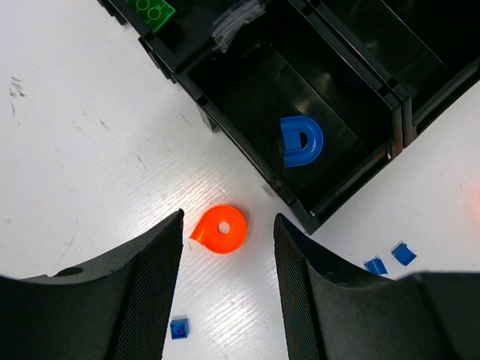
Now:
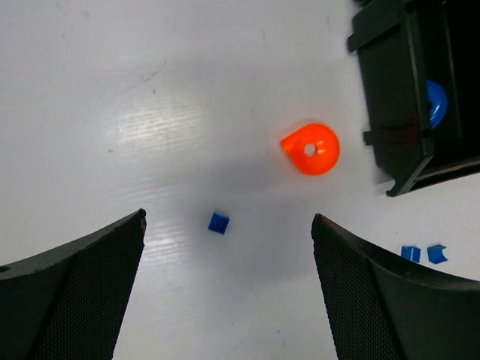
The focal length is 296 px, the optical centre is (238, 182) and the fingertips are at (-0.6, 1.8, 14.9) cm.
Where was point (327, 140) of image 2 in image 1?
[230, 215]
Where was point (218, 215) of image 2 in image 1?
[174, 322]
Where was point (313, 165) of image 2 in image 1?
[229, 241]
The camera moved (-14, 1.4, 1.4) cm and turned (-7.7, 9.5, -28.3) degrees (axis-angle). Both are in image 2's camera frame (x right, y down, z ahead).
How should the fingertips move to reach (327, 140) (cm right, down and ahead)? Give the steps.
In image 1: (230, 215)
Lens distortion: small
Without the rotation = (230, 215) rotated by (7.7, -9.5, 28.3) degrees = (177, 157)
Parallax in x = 177 - 327 = -150 px
Pixels from centre = 177 - 238 = -61 px
Depth = (focal length * move right - pixels from centre * move ahead) / parallax = (296 * (-14) - (-61) * 1.4) / (-150) = (-4144 - (-85.4)) / (-150) = -4058.6 / (-150) = 27.1 cm
Right of the camera = (x - centre x) * depth / focal length = (327 - 238) * 27.1 / 296 = 8.1 cm
Down from the camera = (y - centre y) * depth / focal length = (140 - 182) * 27.1 / 296 = -3.8 cm
Offset = (right, down, depth) - fingertips = (8.1, -3.8, 27.1) - (-0.6, 1.8, 14.9) = (8.7, -5.6, 12.2) cm
Between the fingers? no
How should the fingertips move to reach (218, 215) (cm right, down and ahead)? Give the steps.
In image 1: (174, 322)
Lens distortion: small
Without the rotation = (174, 322) rotated by (7.7, -9.5, 28.3) degrees = (74, 226)
Parallax in x = 74 - 218 = -144 px
Pixels from centre = 74 - 238 = -164 px
Depth = (focal length * move right - pixels from centre * move ahead) / parallax = (296 * (-14) - (-164) * 1.4) / (-144) = (-4144 - (-229.6)) / (-144) = -3914.4 / (-144) = 27.2 cm
Right of the camera = (x - centre x) * depth / focal length = (218 - 238) * 27.2 / 296 = -1.8 cm
Down from the camera = (y - centre y) * depth / focal length = (215 - 182) * 27.2 / 296 = 3.0 cm
Offset = (right, down, depth) - fingertips = (-1.8, 3.0, 27.2) - (-0.6, 1.8, 14.9) = (-1.2, 1.2, 12.3) cm
Between the fingers? no
